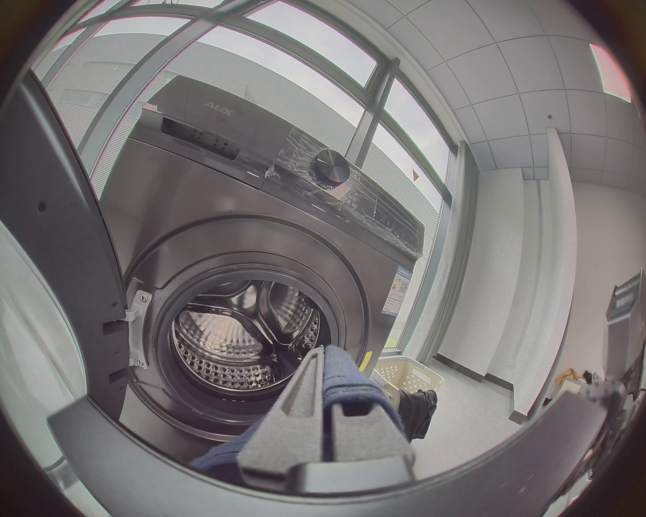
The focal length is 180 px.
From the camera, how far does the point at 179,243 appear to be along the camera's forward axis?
185 millimetres

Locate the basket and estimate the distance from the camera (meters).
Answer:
(407, 374), 0.753 meters

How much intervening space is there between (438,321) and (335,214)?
1.992 meters

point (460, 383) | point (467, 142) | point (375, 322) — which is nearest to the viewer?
point (375, 322)

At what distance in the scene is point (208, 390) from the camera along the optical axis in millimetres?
257

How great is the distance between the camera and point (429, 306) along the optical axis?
1.621 metres

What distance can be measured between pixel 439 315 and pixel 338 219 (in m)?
1.939

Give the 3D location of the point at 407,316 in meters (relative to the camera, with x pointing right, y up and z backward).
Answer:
(0.955, -0.676, -1.816)

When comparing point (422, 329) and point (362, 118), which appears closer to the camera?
point (362, 118)

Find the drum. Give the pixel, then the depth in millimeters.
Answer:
[228, 344], 487 millimeters

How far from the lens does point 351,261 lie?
0.990 feet

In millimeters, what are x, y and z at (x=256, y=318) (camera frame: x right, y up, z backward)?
(-213, -194, -521)

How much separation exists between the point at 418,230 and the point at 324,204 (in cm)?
25.7

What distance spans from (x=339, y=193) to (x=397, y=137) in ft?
5.000

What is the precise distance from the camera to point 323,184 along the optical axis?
0.821ft

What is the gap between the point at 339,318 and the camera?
0.318m

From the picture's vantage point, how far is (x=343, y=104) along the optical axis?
1.070 metres

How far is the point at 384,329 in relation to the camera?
373 mm

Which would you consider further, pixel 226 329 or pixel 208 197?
pixel 226 329
